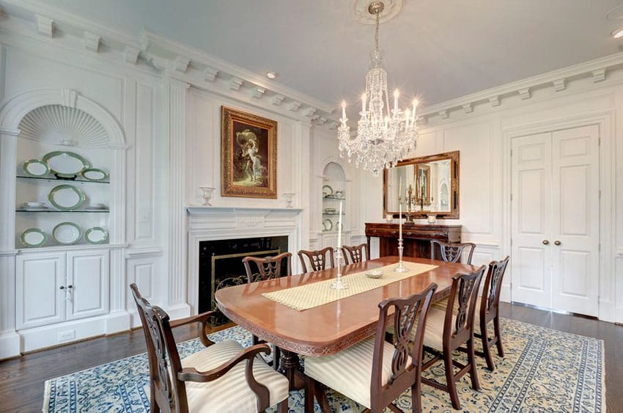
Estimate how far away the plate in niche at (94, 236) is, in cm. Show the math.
Endpoints: (84, 235), (108, 235)
Physical span ≈ 25.1 cm
Apparent span = 108 − 84 = 24 px
Focal length ≈ 280 px
Depth = focal length × physical span / apparent span = 280 × 25.1 / 24 = 292.8 cm
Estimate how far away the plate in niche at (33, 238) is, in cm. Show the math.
Endpoints: (20, 237), (47, 237)
Physical span ≈ 25.3 cm
Apparent span = 47 − 20 = 27 px
Depth = focal length × physical span / apparent span = 280 × 25.3 / 27 = 262.4 cm
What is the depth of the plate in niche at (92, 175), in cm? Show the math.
Endpoints: (80, 174), (108, 175)
Physical span ≈ 29.9 cm
Apparent span = √((108 − 80)² + (175 − 174)²) = 28 px
Depth = focal length × physical span / apparent span = 280 × 29.9 / 28 = 299.0 cm
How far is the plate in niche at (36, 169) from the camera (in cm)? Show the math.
Endpoints: (22, 169), (49, 169)
Physical span ≈ 25.6 cm
Apparent span = 49 − 22 = 27 px
Depth = focal length × physical span / apparent span = 280 × 25.6 / 27 = 265.5 cm
